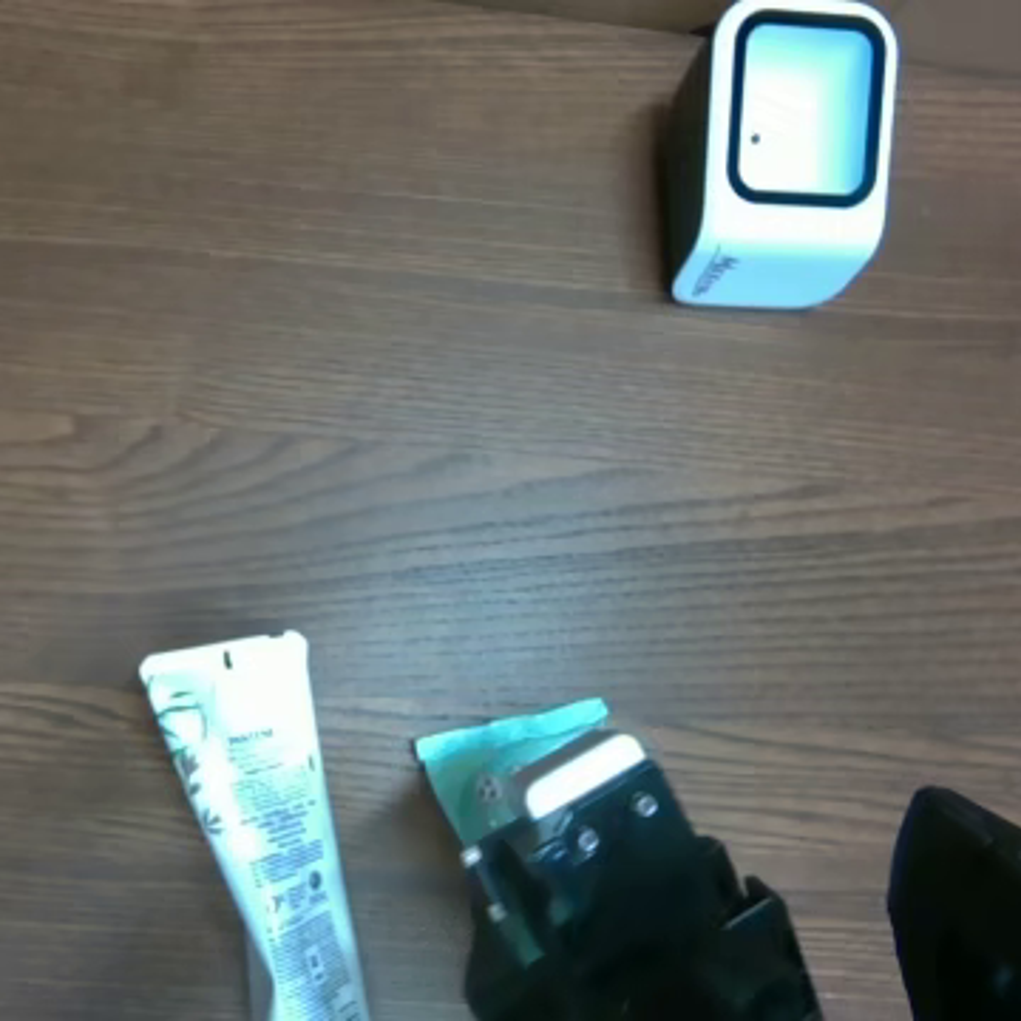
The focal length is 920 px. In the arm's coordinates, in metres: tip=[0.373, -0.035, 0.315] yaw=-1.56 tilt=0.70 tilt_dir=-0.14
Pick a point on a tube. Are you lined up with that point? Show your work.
Tube: pixel (225, 690)
Spot straight below the gripper: (304, 760)
Gap right in the picture: about -0.034 m
Gap up in the picture: about 0.028 m
Picture right, in the arm's axes = (cos(yaw), sin(yaw)) = (cos(-1.56), sin(-1.56)) = (0.011, -1.000)
Picture up, in the arm's axes = (-sin(yaw), cos(yaw)) = (1.000, 0.011)
Move = gap right * picture right + gap up * picture up = -0.034 * (0.011, -1.000) + 0.028 * (1.000, 0.011) = (0.028, 0.034) m
New position = tip + move = (0.373, -0.035) + (0.028, 0.034) = (0.401, -0.001) m
Length of the move = sqrt(0.028^2 + 0.034^2) = 0.044 m
Lined up (within 0.02 m)? 0.044 >= 0.02, so no
